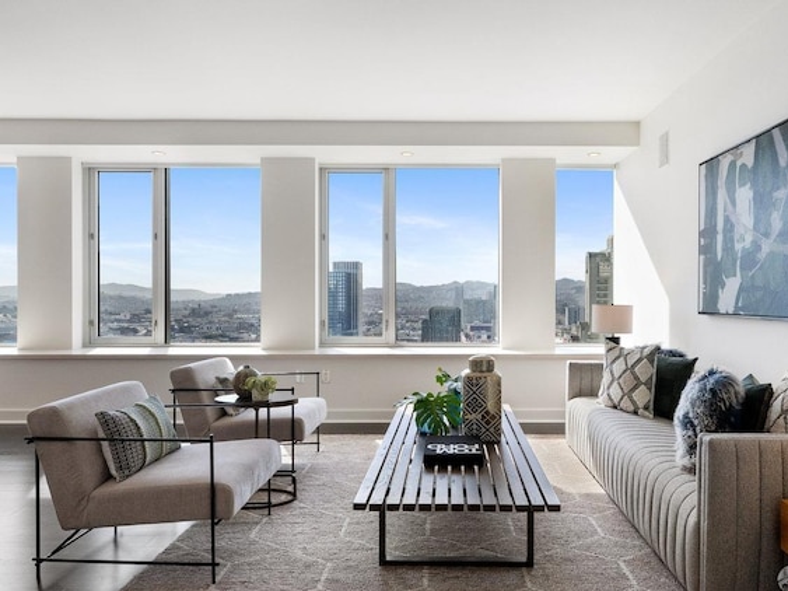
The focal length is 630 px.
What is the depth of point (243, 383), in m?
3.820
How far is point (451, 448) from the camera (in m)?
3.086
